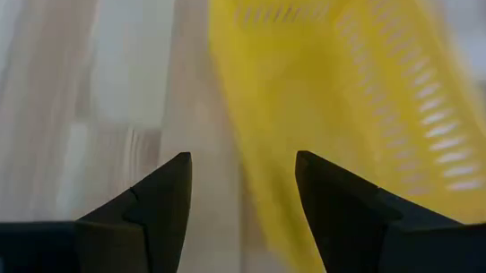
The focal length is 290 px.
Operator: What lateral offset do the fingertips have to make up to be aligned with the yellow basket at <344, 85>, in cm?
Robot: right: 7.3
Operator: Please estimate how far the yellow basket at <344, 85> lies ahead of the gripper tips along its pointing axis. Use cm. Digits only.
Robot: 8.8
